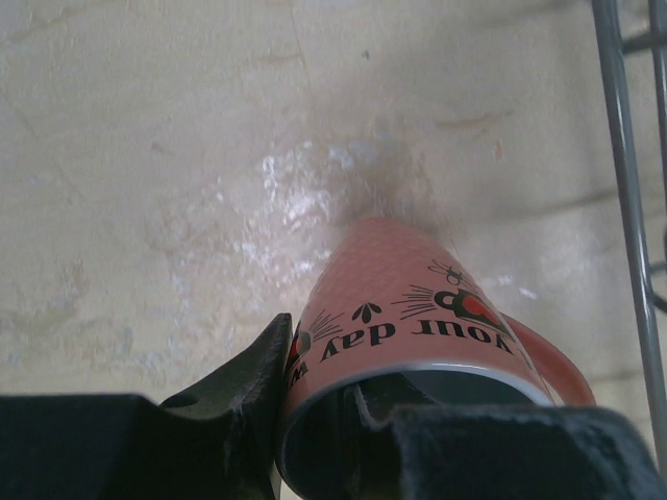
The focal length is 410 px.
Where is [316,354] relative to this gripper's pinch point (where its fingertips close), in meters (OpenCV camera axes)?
(0.003, -0.001, -0.051)

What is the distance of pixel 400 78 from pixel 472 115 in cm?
3.6

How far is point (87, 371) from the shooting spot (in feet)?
0.791

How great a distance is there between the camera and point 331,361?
0.088 meters

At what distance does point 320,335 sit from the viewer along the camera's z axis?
0.100m

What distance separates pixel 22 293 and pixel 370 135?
0.695 feet

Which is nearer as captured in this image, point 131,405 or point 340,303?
point 131,405

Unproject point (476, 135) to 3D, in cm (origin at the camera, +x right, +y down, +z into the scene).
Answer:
(6.2, -5.3, 18.1)

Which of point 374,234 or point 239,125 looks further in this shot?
point 239,125

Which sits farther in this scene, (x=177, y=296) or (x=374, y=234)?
(x=177, y=296)

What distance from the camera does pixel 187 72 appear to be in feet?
0.596

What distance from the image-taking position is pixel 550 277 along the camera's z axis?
200 mm

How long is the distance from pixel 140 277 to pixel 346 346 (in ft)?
0.547

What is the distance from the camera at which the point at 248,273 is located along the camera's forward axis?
21.2 centimetres

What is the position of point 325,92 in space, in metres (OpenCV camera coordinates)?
(-0.006, -0.072, 0.180)

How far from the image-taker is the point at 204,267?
0.697 feet

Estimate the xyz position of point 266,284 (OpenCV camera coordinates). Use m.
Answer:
(-0.038, 0.016, 0.213)

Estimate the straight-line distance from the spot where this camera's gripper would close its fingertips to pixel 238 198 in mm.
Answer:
83

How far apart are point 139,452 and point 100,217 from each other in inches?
8.24

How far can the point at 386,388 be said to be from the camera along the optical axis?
0.262 ft

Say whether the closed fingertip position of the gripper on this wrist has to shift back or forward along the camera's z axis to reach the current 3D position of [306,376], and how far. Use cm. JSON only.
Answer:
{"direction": "back", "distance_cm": 6.1}

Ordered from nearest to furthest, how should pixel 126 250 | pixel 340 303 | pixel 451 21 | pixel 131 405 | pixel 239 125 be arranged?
pixel 131 405, pixel 340 303, pixel 451 21, pixel 239 125, pixel 126 250

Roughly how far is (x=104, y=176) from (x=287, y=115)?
9.8 cm

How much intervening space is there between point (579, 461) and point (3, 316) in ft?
0.964

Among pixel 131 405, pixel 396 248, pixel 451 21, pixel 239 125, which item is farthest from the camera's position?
pixel 239 125

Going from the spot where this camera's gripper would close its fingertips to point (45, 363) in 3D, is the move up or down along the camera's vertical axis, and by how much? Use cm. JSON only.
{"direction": "down", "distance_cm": 4.1}

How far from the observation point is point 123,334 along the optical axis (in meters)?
0.230
